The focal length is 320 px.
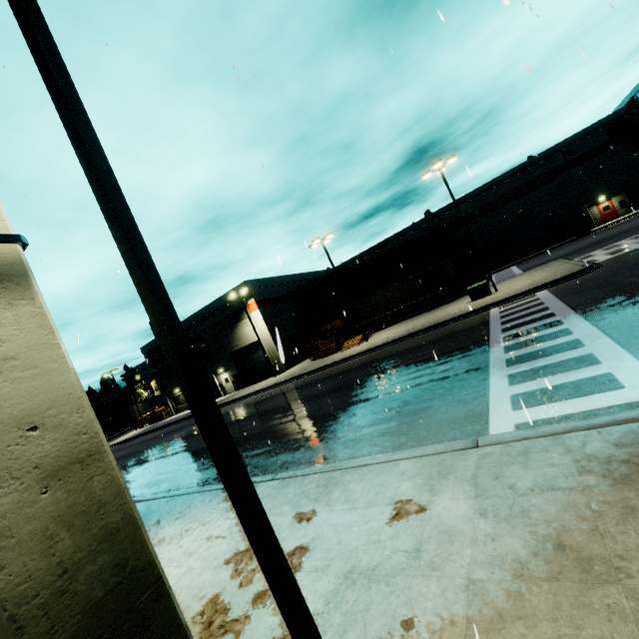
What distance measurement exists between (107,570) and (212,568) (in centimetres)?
368

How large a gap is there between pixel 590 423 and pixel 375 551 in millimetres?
3668

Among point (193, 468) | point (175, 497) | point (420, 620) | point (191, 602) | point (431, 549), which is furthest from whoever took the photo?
point (193, 468)

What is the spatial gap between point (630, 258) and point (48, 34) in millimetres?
21758

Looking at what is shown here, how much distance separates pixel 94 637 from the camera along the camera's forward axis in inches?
94.1

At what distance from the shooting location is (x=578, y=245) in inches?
1211

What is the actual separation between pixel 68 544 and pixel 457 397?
8.32 metres

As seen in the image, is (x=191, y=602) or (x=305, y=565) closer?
(x=305, y=565)

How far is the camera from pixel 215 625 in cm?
422

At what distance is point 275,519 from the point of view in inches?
241

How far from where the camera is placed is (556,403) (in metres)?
6.22

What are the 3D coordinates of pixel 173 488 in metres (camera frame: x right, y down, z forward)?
(-5.50, 6.36, 12.02)

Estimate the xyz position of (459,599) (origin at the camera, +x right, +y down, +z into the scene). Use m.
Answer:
(1.38, 2.76, 3.15)

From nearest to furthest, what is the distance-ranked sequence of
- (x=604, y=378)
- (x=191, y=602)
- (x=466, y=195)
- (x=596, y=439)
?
1. (x=596, y=439)
2. (x=191, y=602)
3. (x=604, y=378)
4. (x=466, y=195)

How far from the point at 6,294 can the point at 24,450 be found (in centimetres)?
132

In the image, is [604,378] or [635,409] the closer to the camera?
[635,409]

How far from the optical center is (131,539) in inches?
110

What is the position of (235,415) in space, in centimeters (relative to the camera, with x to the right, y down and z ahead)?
(-590, 674, 2236)

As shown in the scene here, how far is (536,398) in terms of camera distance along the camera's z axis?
673 cm

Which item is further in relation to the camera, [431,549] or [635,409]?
[635,409]

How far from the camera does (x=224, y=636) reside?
157 inches

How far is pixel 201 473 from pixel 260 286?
26.4 meters

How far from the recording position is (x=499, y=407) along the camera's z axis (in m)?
7.05
